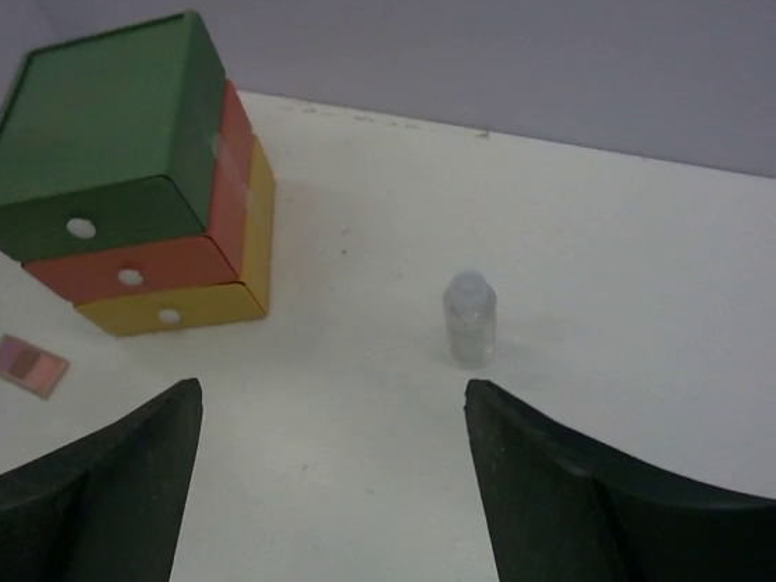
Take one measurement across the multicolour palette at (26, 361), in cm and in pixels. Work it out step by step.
Actual size ≈ 4.6 cm
Opposite edges: (16, 383), (34, 346)
Size in pixels = √((34 - 16)² + (383 - 346)²) = 41 px
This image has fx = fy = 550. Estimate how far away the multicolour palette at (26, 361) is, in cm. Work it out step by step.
Depth = focal length × actual size / size in pixels = 550 × 4.6 / 41 = 61.7 cm
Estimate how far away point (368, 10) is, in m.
0.575
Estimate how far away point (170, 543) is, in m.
0.122
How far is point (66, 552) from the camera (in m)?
0.075
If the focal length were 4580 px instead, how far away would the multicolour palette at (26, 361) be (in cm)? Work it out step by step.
Depth = focal length × actual size / size in pixels = 4580 × 4.6 / 41 = 513.9 cm
